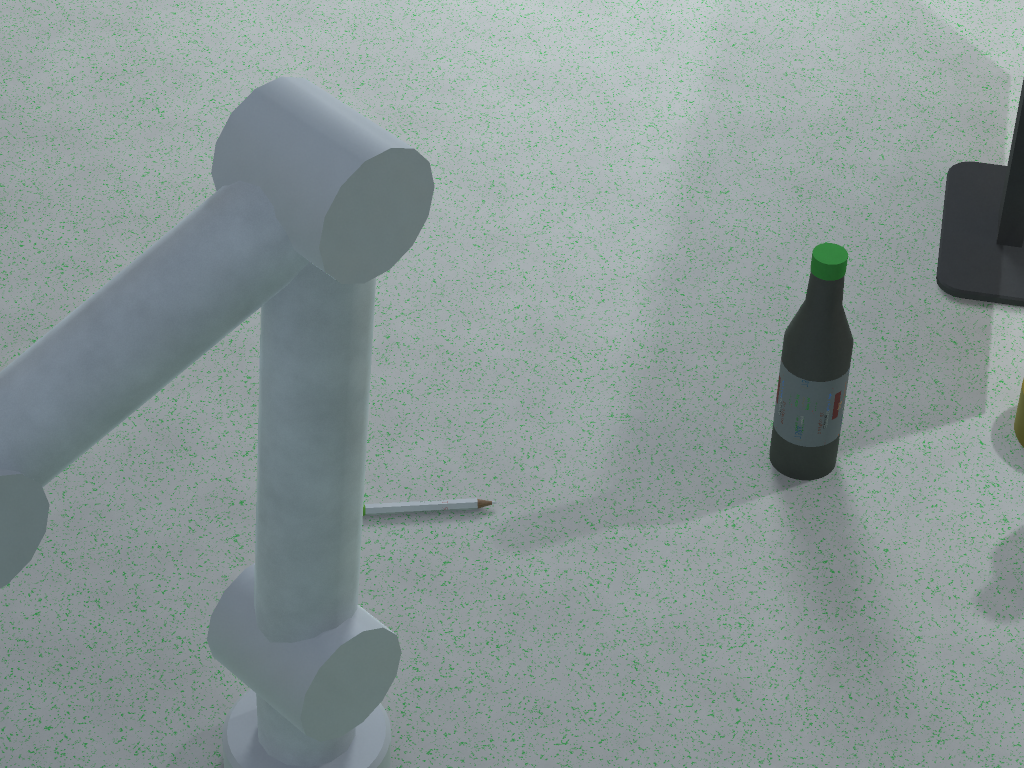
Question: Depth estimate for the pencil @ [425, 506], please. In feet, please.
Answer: 7.6 feet

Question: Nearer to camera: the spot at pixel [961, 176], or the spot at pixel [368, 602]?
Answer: the spot at pixel [368, 602]

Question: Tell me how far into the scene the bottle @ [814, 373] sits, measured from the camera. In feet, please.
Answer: 7.5 feet

